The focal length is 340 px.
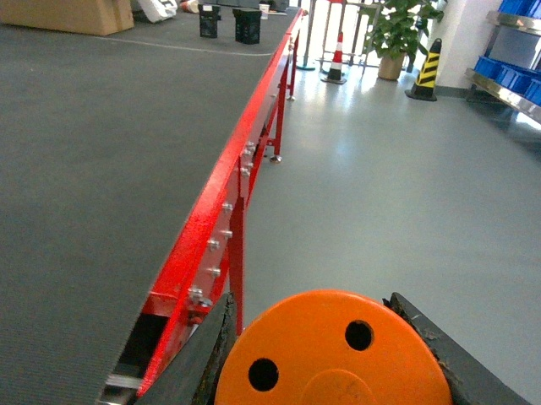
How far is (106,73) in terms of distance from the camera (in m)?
1.016

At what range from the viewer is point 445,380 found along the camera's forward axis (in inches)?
2.76

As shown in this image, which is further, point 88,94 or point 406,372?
point 88,94

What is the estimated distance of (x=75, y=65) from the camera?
1053 millimetres

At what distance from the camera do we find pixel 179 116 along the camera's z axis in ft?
2.601

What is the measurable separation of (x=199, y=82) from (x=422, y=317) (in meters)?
1.054

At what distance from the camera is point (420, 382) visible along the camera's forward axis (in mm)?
68

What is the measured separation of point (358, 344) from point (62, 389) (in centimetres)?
31.3

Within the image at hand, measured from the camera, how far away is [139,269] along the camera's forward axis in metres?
0.392

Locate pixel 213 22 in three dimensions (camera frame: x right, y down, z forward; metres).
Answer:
(-0.278, -0.863, 1.543)

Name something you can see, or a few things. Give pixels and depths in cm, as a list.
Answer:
- orange cap [335, 353]: 6.7 cm

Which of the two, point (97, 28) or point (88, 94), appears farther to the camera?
point (97, 28)

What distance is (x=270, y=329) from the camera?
0.229 feet

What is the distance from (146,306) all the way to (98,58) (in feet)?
3.580

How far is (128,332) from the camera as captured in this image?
32.7 cm

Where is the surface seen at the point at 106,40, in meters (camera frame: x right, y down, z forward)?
(-0.674, -0.685, 1.359)

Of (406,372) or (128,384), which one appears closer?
(406,372)

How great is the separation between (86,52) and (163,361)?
124.4 centimetres
